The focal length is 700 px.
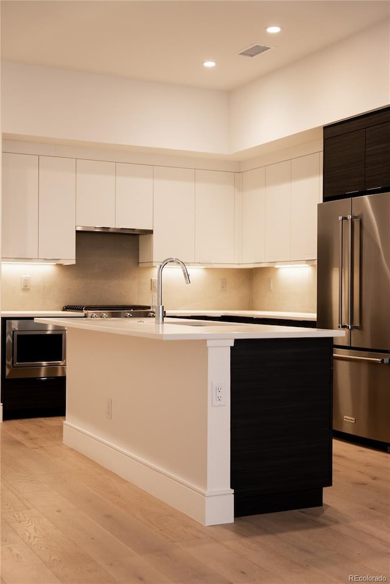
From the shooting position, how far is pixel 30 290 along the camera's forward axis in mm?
6480

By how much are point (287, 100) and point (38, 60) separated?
208 centimetres

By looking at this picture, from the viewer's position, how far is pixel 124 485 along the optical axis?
3852 mm

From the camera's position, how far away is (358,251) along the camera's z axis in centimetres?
490

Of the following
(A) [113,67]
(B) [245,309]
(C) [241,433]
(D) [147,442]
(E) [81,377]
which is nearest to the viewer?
(C) [241,433]

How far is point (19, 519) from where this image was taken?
3.23m

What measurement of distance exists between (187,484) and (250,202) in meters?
4.03

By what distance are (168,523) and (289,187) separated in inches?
149

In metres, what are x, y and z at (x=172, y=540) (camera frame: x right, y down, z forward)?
(-0.10, 1.05, 2.95)

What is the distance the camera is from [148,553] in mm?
2812

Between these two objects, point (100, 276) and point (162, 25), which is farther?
point (100, 276)

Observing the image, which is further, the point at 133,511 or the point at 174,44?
the point at 174,44

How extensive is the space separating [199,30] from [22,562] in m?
3.75

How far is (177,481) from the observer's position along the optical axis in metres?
3.42

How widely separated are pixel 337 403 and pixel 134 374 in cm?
181

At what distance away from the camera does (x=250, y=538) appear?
2982 mm

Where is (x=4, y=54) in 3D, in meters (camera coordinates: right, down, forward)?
(-1.52, -1.90, 5.58)

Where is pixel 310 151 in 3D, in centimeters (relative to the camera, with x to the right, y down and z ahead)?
(98, -119, 595)

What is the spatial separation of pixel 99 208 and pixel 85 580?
4.29 meters

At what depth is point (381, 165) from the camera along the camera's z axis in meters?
4.74

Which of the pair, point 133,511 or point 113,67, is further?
point 113,67

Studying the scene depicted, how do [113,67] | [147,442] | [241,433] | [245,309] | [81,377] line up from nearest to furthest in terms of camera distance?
[241,433]
[147,442]
[81,377]
[113,67]
[245,309]

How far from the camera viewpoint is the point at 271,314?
6160 mm
